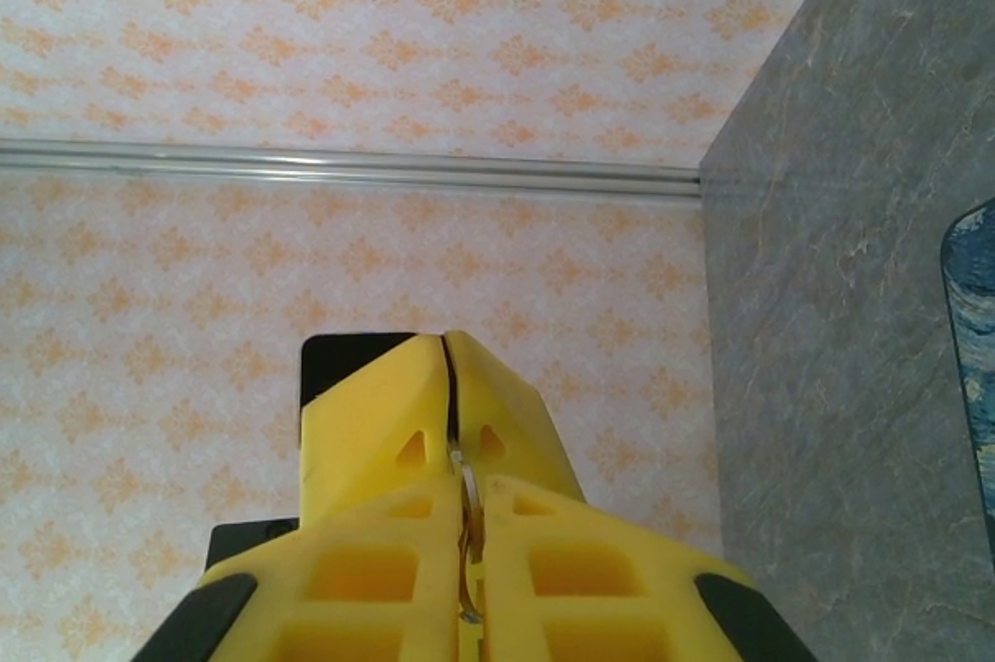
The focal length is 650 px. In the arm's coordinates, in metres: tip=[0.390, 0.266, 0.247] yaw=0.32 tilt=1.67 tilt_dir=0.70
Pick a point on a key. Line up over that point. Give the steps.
Key: at (468, 489)
Going straight down, the gripper lands: right of the picture
Gap right in the picture: about -0.002 m
Gap up in the picture: about -0.008 m
Picture right, in the arm's axes = (cos(yaw), sin(yaw)) = (cos(0.32), sin(0.32)) = (0.949, 0.315)
Picture up, in the arm's axes = (-sin(yaw), cos(yaw)) = (-0.315, 0.949)
Move = gap right * picture right + gap up * picture up = -0.002 * (0.949, 0.315) + (-0.008) * (-0.315, 0.949) = (0.001, -0.008) m
Goal = tip + move = (0.390, 0.266) + (0.001, -0.008) = (0.391, 0.258) m
Distance to move = sqrt(0.001^2 + (-0.008)^2) = 0.008 m
Lined up already (within 0.02 m)? 0.008 < 0.02, so yes
